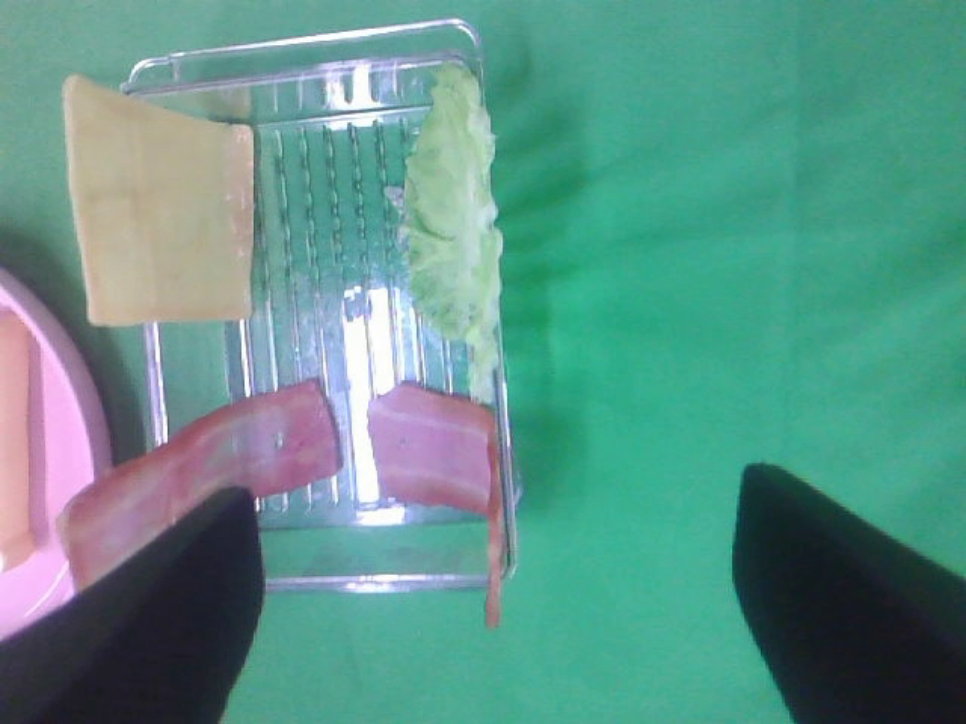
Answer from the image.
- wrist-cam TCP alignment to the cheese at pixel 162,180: Left: 11.4 centimetres; up: 2.5 centimetres
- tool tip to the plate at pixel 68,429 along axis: 20.1 centimetres
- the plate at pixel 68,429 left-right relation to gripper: Left
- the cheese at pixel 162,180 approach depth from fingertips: 18.2 centimetres
